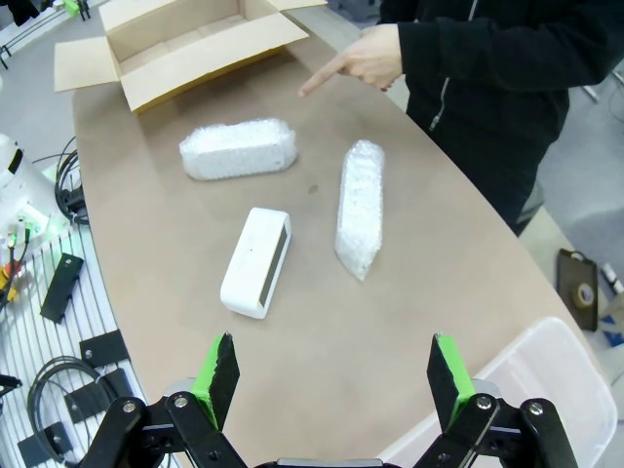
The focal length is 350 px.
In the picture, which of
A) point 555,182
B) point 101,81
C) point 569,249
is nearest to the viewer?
point 101,81

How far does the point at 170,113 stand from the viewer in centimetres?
63.4

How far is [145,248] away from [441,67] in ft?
1.66

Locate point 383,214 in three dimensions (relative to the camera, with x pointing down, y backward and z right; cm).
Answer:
(-4.1, -53.1, 10.9)

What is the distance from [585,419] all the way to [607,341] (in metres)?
1.49

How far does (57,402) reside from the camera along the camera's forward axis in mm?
515

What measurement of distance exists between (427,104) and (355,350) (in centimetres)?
49.7

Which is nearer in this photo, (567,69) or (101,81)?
(567,69)

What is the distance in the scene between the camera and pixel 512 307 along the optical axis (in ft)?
1.52

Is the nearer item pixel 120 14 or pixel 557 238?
pixel 120 14

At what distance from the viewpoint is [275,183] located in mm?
555

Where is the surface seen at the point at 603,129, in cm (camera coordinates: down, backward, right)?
(-87.1, -197.3, 225.0)

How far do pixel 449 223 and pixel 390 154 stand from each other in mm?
156

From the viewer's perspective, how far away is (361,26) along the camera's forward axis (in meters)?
2.25

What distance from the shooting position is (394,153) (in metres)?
0.58

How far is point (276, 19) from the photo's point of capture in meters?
0.60

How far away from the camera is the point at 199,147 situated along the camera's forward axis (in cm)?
49.1
